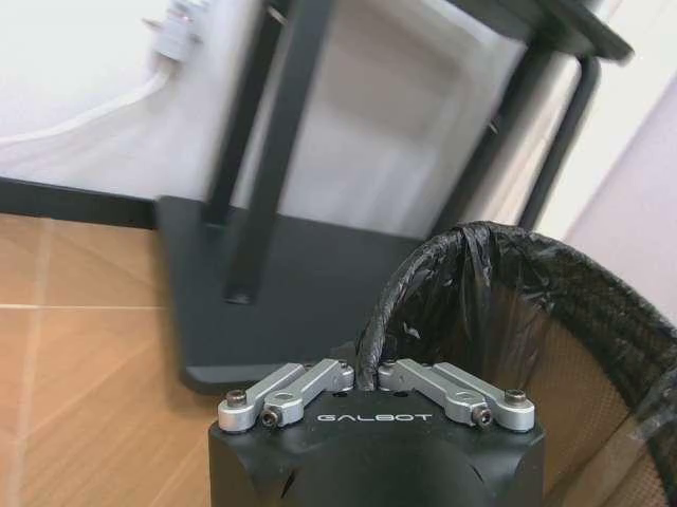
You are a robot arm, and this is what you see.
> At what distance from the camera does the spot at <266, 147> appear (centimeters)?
50.5 centimeters
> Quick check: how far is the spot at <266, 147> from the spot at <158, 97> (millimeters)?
305 millimeters
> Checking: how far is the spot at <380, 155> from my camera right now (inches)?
37.2 inches
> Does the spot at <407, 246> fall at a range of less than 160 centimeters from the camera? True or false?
true
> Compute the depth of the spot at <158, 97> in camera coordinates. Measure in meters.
0.684 meters
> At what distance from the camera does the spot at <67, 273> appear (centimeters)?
61.6 centimeters
